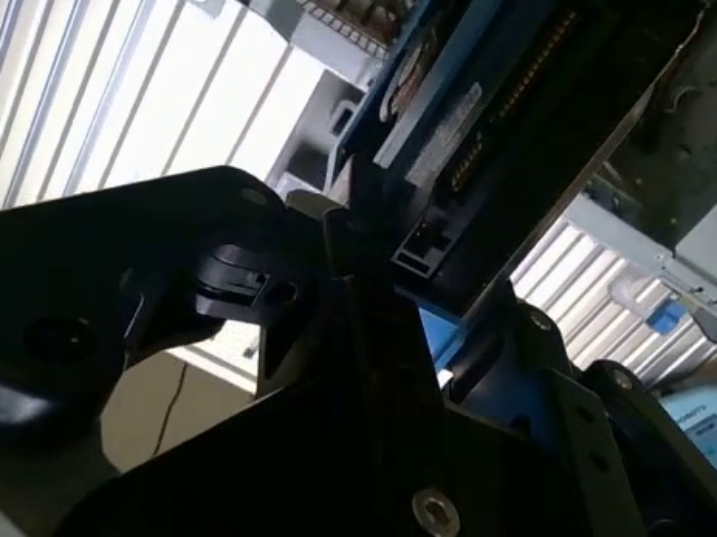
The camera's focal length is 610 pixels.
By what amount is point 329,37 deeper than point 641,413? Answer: 168 mm.
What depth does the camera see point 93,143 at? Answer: 492 mm.
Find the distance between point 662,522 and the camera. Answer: 93 mm.
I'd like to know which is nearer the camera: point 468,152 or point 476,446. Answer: Point 476,446.
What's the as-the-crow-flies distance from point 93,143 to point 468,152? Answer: 450 mm.
